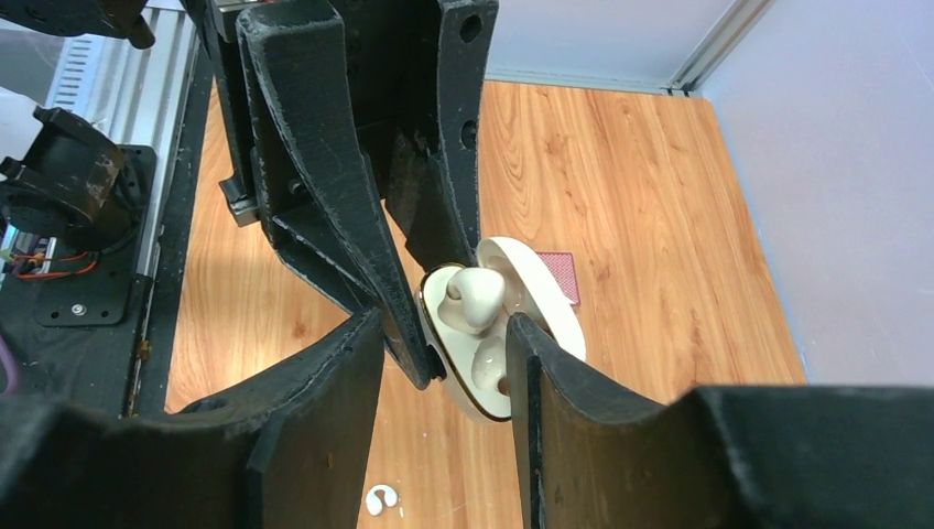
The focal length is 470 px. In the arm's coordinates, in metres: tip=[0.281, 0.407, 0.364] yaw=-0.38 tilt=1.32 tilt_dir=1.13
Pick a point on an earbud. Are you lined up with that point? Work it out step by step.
Earbud: at (471, 303)
Where the gripper would land, going straight down: (443, 318)
Offset right in the image ≈ 0.007 m
Offset up in the image ≈ 0.002 m
Image right, in the arm's axes = (cos(yaw), sin(yaw)) = (cos(-0.38), sin(-0.38)) = (0.929, -0.371)
Image up, in the arm's axes = (-sin(yaw), cos(yaw)) = (0.371, 0.929)
Move = offset right × image right + offset up × image up = 0.007 × (0.929, -0.371) + 0.002 × (0.371, 0.929) = (0.007, -0.001) m
Goal = tip + move = (0.281, 0.407) + (0.007, -0.001) = (0.288, 0.406) m
Distance to move = √(0.007² + (-0.001)²) = 0.007 m
Lined up (within 0.02 m)? 0.007 < 0.02, so yes
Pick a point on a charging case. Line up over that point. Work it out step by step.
Charging case: at (536, 298)
Where the gripper would land, going straight down: (443, 318)
Offset right in the image ≈ 0.024 m
Offset up in the image ≈ 0.002 m
Image right, in the arm's axes = (cos(yaw), sin(yaw)) = (cos(-0.38), sin(-0.38)) = (0.929, -0.371)
Image up, in the arm's axes = (-sin(yaw), cos(yaw)) = (0.371, 0.929)
Move = offset right × image right + offset up × image up = 0.024 × (0.929, -0.371) + 0.002 × (0.371, 0.929) = (0.023, -0.007) m
Goal = tip + move = (0.281, 0.407) + (0.023, -0.007) = (0.304, 0.400) m
Distance to move = √(0.023² + (-0.007)²) = 0.024 m
Lined up before the move (within 0.02 m)? 0.024 ≥ 0.02, so no
